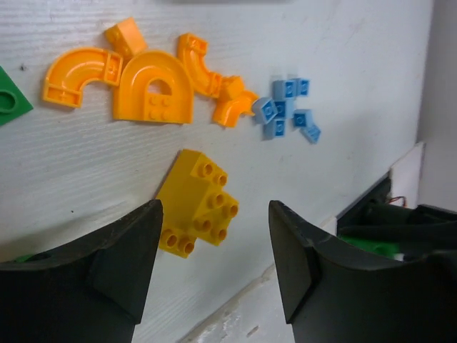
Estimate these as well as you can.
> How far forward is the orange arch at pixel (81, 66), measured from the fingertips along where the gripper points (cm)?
4.4
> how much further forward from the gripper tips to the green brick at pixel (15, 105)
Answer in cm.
1.3
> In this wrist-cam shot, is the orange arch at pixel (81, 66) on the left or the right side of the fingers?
left
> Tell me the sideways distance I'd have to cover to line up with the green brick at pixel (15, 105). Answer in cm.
left: 8.3
